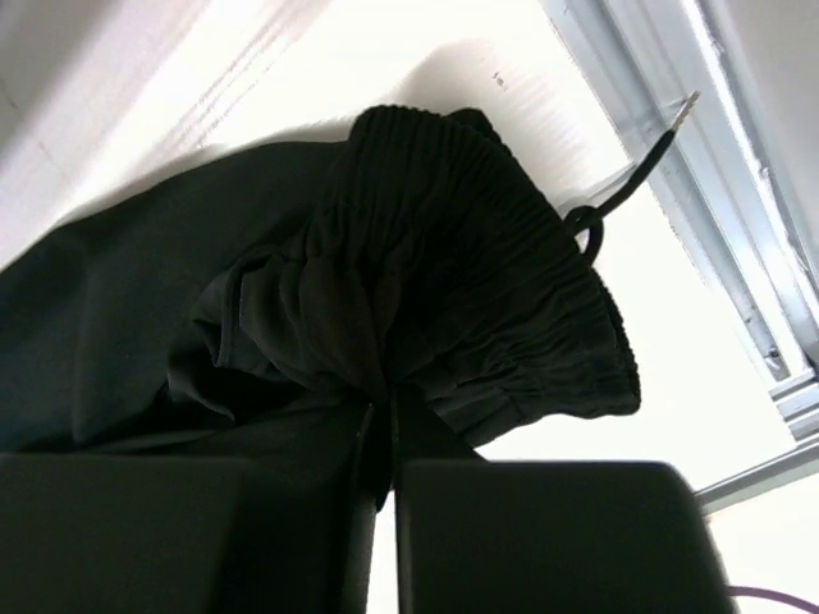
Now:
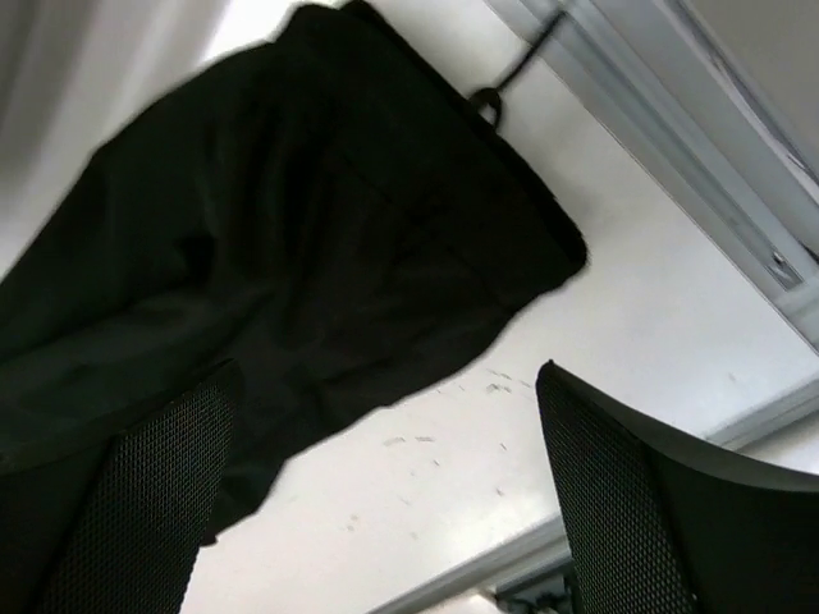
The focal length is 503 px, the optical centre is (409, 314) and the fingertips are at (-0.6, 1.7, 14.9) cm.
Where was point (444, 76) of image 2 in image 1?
[540, 184]
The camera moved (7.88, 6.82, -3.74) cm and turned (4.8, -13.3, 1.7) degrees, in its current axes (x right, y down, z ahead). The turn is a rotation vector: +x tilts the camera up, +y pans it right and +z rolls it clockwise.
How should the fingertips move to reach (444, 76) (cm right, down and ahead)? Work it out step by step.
In image 1: (540, 184)
Lens distortion: small
With the camera's turn undone = (540, 184) rotated by (-4.8, 13.3, -1.7) degrees = (668, 213)
Shift in x = 668 - 444 = 224 px
Pixels from centre = 668 - 409 = 259 px
Depth = (focal length * move right - pixels from centre * move ahead) / shift = (503 * 7.88 - 259 * (-3.74)) / 224 = (3963.64 - (-968.66)) / 224 = 4932.3 / 224 = 22.0 cm
Right of the camera = (x - centre x) * depth / focal length = (444 - 409) * 22.0 / 503 = 1.5 cm
Down from the camera = (y - centre y) * depth / focal length = (76 - 314) * 22.0 / 503 = -10.4 cm
From the fingertips = (right, down, depth) - fingertips = (1.5, -10.4, 22.0) - (-0.6, 1.7, 14.9) = (2.1, -12.1, 7.1) cm
Between the fingers? no
